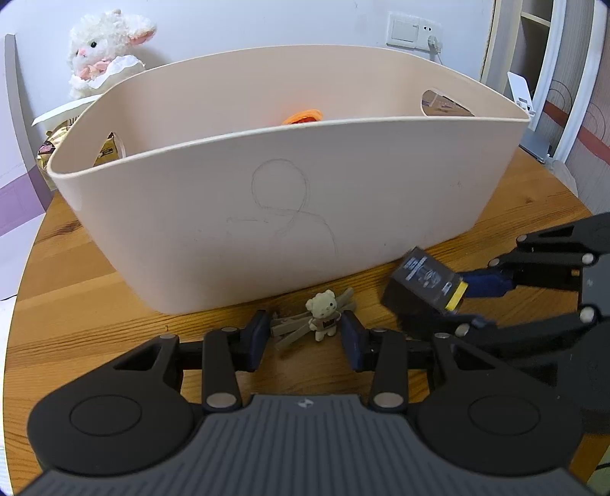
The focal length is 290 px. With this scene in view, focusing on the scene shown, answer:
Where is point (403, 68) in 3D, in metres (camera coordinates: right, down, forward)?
(0.103, -0.190, 0.245)

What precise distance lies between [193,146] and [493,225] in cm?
26.2

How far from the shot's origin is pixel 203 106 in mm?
233

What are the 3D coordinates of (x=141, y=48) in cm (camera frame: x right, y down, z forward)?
(-29.5, -35.8, 35.1)

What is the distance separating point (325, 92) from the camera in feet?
0.879

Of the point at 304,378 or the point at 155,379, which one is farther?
the point at 304,378

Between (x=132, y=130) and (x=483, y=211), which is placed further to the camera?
(x=483, y=211)

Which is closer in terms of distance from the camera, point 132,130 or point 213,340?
point 213,340

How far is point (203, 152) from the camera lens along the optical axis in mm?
79

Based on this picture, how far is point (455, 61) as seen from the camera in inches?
23.29

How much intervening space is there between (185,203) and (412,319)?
0.128 meters

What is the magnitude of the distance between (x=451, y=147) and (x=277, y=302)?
131mm

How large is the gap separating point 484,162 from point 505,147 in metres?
0.022

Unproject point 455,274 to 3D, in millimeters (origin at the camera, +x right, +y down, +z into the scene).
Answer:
(87, 15, 149)

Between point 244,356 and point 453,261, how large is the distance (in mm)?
173

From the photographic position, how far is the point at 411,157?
0.106 meters

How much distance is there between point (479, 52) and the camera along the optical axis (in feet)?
1.904

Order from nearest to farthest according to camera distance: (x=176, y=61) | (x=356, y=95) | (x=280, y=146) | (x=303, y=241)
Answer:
1. (x=280, y=146)
2. (x=303, y=241)
3. (x=356, y=95)
4. (x=176, y=61)

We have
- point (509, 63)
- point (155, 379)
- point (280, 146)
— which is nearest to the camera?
point (155, 379)

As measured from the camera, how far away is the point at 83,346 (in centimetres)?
14.4

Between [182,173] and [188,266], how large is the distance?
0.053 meters

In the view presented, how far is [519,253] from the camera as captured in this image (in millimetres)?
144

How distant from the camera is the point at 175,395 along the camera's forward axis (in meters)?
0.058
